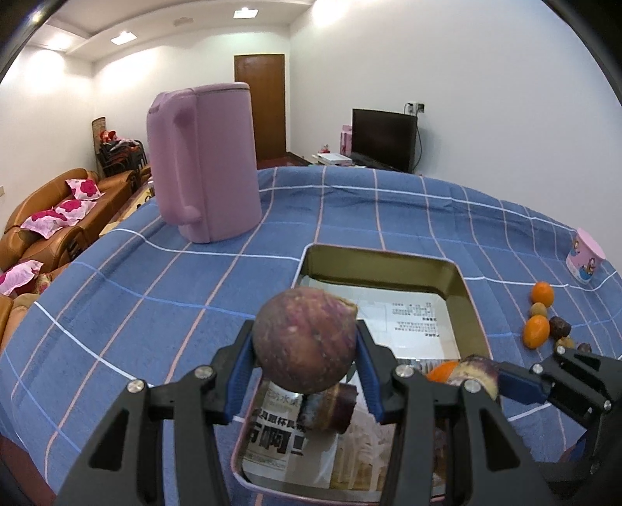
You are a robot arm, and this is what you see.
Question: Please estimate how far the pink jug at x=199, y=130 lies from the purple fruit at x=305, y=329. [inches] Answer in a sentence.
Answer: The pink jug at x=199, y=130 and the purple fruit at x=305, y=329 sit about 10.2 inches from each other.

Question: The purple fruit at x=305, y=329 width in inches? Tell me briefly.
Answer: For the purple fruit at x=305, y=329, the width is 1.7 inches.

Question: Which is closer to where the photo was taken from, the pink jug or the purple fruit at x=305, y=329? Answer in a sentence.
Answer: Between the purple fruit at x=305, y=329 and the pink jug, the nearer to the camera turns out to be the purple fruit.

